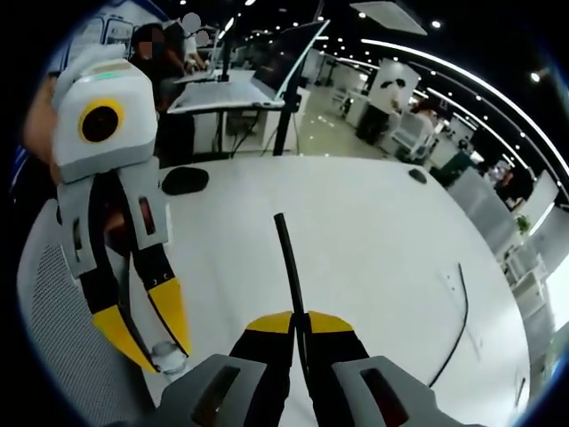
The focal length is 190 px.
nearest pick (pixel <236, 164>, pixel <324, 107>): Pixel <236, 164>
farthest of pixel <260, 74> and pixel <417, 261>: Pixel <260, 74>
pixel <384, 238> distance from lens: 14.5 inches
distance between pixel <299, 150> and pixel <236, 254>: 86.4 inches
